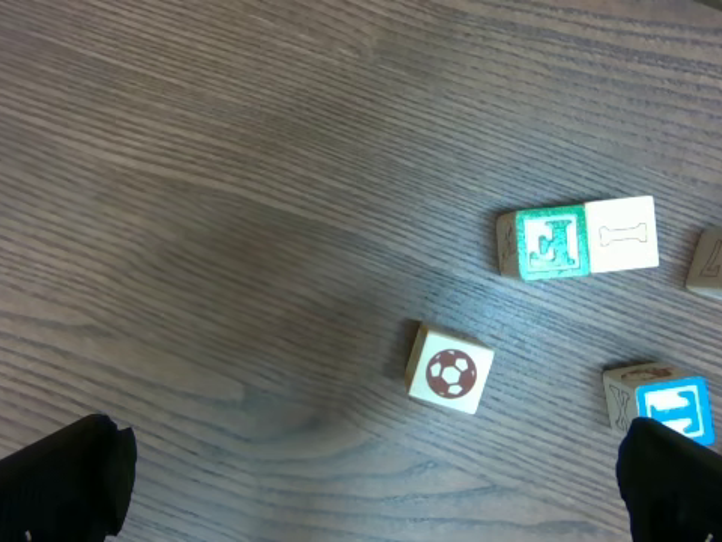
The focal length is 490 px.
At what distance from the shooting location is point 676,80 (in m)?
0.239

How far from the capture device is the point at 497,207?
24.0cm

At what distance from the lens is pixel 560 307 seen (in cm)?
24.1

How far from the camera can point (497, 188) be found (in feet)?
0.788

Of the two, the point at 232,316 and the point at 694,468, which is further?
the point at 232,316

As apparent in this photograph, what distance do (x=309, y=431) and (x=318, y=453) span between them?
1.2 cm

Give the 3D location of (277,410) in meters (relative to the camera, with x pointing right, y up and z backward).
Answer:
(-0.042, -0.069, -0.242)

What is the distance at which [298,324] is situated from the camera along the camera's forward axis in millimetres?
242

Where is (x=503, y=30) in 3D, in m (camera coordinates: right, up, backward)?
(0.070, 0.118, -0.239)

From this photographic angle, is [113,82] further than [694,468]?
Yes

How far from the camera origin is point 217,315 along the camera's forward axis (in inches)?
9.51

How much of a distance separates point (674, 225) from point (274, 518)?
0.808ft

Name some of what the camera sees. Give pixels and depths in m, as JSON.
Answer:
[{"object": "bone-marked cube", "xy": [624, 237], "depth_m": 0.209}, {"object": "green-faced cube", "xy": [548, 243], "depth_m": 0.209}, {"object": "ball-marked cube", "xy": [450, 371], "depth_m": 0.211}]

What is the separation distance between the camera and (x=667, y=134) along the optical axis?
0.785 ft

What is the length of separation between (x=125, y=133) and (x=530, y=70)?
20.2 cm

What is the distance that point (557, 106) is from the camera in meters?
0.239

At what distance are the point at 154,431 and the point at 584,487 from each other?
21.7 cm
